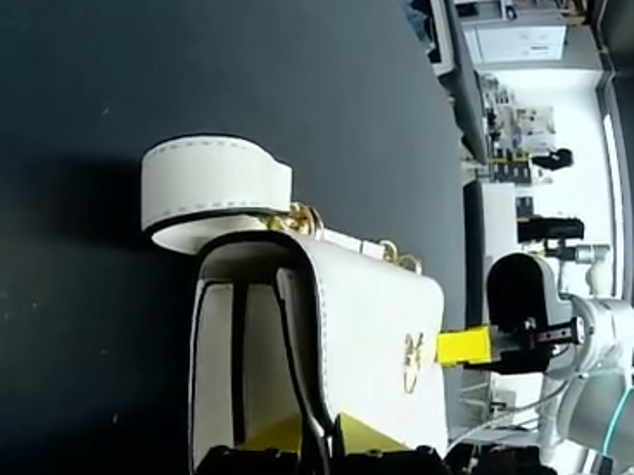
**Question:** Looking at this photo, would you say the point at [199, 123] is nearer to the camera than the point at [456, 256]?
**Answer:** yes

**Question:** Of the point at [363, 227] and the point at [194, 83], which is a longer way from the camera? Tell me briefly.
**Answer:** Farther: the point at [363, 227]

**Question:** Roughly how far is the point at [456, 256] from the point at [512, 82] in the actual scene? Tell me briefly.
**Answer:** Straight line: 5566 mm.

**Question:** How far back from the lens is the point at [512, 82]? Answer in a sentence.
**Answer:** The camera is 4786 mm from the point at [512, 82].

